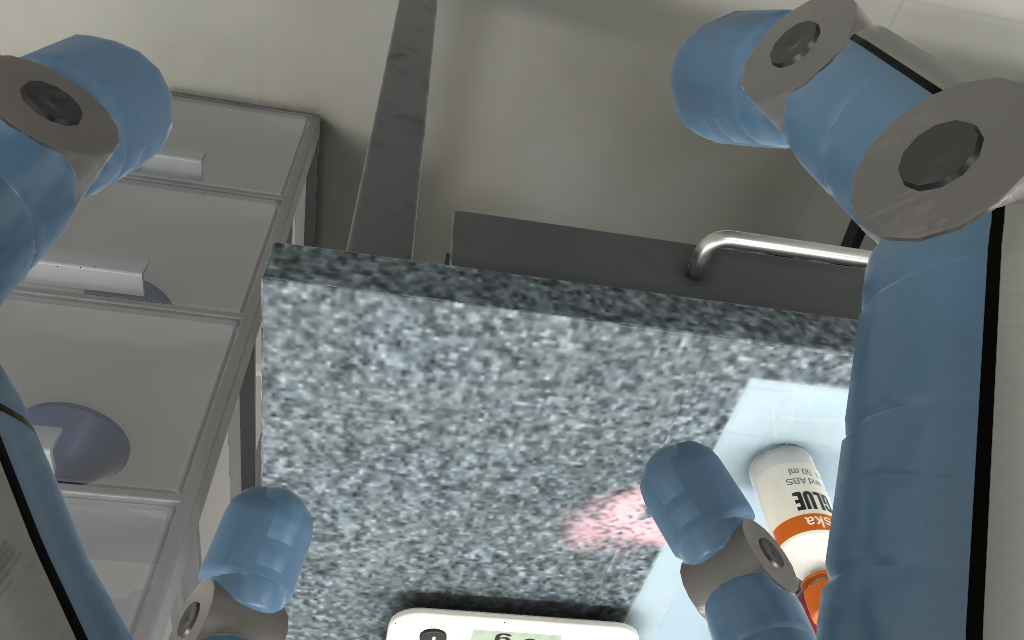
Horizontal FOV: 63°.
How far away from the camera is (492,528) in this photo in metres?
0.508

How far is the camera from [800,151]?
0.268 feet

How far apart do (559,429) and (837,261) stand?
185 millimetres

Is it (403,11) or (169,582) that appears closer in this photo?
(169,582)

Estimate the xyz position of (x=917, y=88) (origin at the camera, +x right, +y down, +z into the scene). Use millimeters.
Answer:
(34, -19, 69)

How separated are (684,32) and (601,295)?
0.768m

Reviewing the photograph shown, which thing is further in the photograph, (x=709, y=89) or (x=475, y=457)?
(x=475, y=457)

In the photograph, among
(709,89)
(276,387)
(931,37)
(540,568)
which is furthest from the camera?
(931,37)

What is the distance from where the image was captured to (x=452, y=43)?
3.531ft

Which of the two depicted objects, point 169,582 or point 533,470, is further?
point 169,582

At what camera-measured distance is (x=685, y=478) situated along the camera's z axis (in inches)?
5.53

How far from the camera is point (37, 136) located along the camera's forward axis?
0.075 m

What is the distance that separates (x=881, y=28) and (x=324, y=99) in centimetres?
111.2

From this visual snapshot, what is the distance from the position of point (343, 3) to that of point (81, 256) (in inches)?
18.46

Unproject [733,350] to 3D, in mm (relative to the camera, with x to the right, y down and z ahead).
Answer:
(112, 15, 421)

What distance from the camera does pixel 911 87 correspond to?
0.069 metres

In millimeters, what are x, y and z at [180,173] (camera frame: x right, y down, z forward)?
(-378, -167, 947)

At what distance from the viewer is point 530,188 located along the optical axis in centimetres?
121.7

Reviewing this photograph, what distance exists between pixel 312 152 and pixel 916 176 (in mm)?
1091

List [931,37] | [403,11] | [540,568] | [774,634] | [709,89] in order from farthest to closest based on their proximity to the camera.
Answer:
[931,37] > [403,11] > [540,568] > [774,634] > [709,89]

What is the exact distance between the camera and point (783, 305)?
47.4cm

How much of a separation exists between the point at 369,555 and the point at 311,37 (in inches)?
30.09

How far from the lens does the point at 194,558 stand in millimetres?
665
